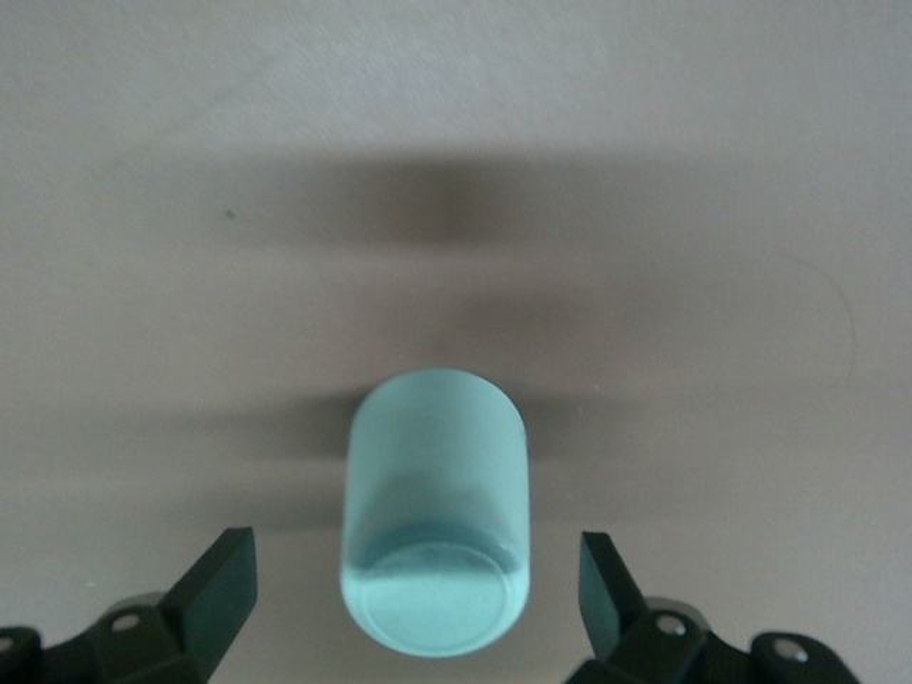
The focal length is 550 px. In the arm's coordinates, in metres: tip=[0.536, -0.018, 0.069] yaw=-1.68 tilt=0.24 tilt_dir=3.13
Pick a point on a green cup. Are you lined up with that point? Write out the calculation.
Green cup: at (438, 526)
Going straight down, the gripper lands at: (423, 544)
Offset right in the picture ~ 0.005 m
Offset up in the picture ~ 0.012 m
Picture right, in the arm's axes = (cos(yaw), sin(yaw)) = (cos(-1.68), sin(-1.68)) = (-0.109, -0.994)
Picture up, in the arm's axes = (-sin(yaw), cos(yaw)) = (0.994, -0.109)
Move = offset right * picture right + offset up * picture up = 0.005 * (-0.109, -0.994) + 0.012 * (0.994, -0.109) = (0.011, -0.006) m
Target = tip + move = (0.536, -0.018) + (0.011, -0.006) = (0.547, -0.024) m
Distance to move = sqrt(0.011**2 + (-0.006)**2) = 0.013 m
Lined up (within 0.02 m)? 0.013 < 0.02, so yes
